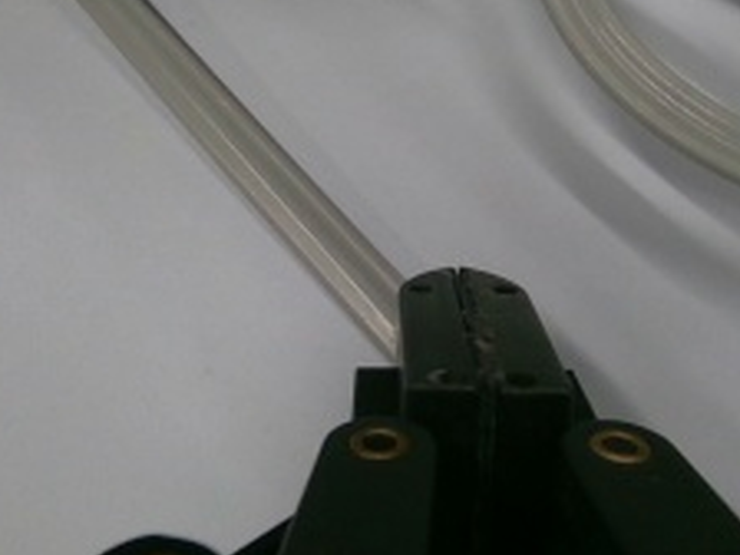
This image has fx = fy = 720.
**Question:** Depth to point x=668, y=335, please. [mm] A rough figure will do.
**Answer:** 129 millimetres

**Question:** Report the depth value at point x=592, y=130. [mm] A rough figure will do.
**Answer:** 148 millimetres

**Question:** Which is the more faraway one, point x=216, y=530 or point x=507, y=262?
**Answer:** Point x=507, y=262

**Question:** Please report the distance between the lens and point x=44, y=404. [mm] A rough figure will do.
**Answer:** 133 millimetres

